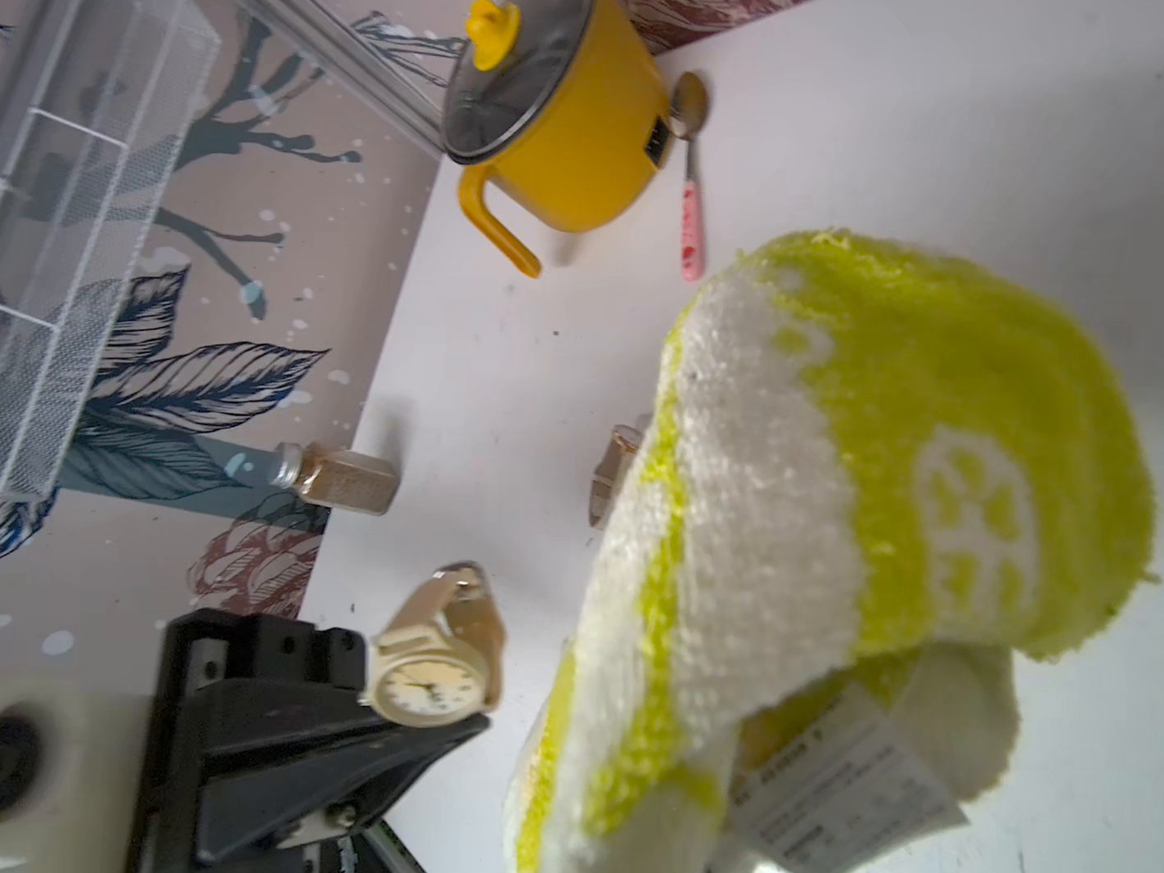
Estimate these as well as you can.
(1) The beige watch at 435,658: how wide?
Options: 0.14 m | 0.04 m | 0.07 m | 0.02 m
Solution: 0.04 m
(2) Camera distance of the spice jar at 337,478?
Options: 1.04 m | 0.57 m
Solution: 0.57 m
